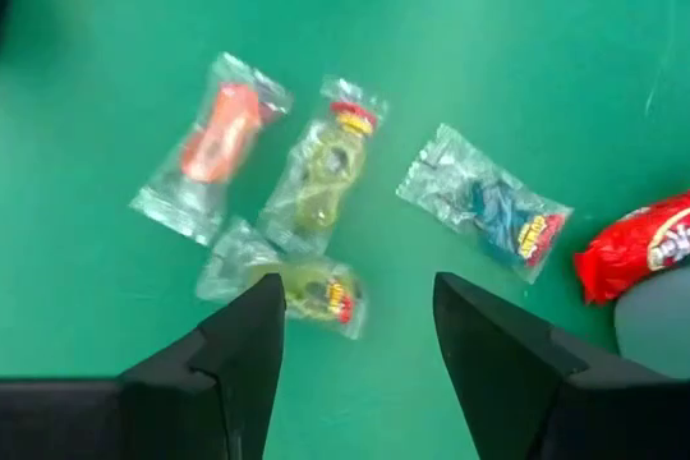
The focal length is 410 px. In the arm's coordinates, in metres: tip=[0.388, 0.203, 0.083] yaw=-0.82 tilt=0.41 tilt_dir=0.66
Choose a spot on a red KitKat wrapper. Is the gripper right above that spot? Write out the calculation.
Red KitKat wrapper: pixel (675, 228)
Spot straight below the gripper: (337, 281)
Gap right in the image ≈ 0.144 m
Gap up in the image ≈ 0.023 m
Image right, in the arm's axes = (cos(yaw), sin(yaw)) = (cos(-0.82), sin(-0.82)) = (0.682, -0.731)
Image up, in the arm's axes = (-sin(yaw), cos(yaw)) = (0.731, 0.682)
Move = gap right × image right + gap up × image up = 0.144 × (0.682, -0.731) + 0.023 × (0.731, 0.682) = (0.115, -0.090) m
Goal = tip + move = (0.388, 0.203) + (0.115, -0.090) = (0.503, 0.113) m
Distance to move = √(0.115² + (-0.090)²) = 0.146 m
Lined up (within 0.02 m)? 0.146 ≥ 0.02, so no
